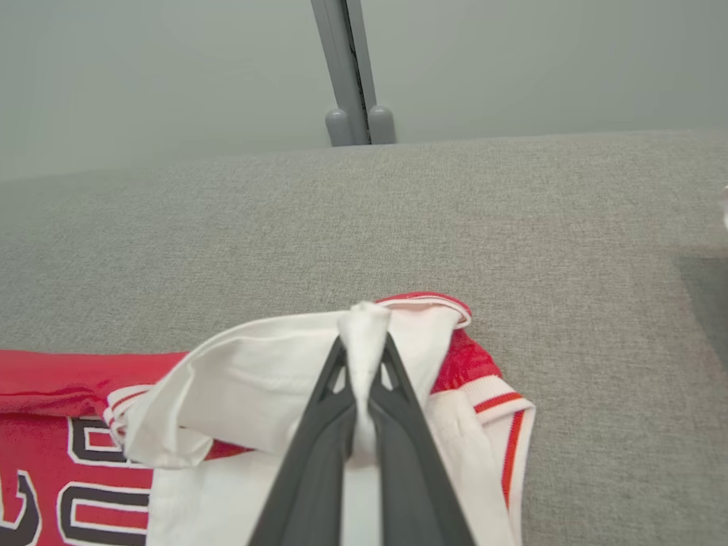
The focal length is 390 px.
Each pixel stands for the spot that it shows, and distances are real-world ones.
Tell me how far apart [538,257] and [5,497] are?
0.301m

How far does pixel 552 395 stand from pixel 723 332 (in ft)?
0.278

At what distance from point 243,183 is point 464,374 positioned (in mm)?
266

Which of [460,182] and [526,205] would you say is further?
[460,182]

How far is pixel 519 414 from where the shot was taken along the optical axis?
16.1 cm

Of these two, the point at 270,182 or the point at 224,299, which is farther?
the point at 270,182

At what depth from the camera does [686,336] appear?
0.174 meters

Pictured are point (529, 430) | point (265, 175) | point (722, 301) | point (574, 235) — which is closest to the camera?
point (529, 430)

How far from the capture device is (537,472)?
147 mm

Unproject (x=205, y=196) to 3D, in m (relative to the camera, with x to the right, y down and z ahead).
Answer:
(-0.141, -0.067, 0.348)

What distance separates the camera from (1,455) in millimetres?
185

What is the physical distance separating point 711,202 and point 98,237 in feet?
1.463

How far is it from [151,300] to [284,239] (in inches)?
3.87

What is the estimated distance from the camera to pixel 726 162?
259 millimetres

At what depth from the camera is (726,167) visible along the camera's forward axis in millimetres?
255

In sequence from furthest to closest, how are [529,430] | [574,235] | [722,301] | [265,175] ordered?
[265,175], [574,235], [722,301], [529,430]

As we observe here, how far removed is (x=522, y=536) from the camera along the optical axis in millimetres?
133

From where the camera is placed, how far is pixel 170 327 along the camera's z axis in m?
0.235

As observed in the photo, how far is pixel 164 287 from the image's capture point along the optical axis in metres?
0.264

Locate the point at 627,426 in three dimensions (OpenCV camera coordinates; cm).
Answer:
(10.6, 6.2, 15.3)

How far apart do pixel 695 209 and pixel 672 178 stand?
3.4 centimetres

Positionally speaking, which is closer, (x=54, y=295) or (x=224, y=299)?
(x=224, y=299)

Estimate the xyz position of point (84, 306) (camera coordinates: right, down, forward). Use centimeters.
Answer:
(-19.8, 2.4, 26.8)
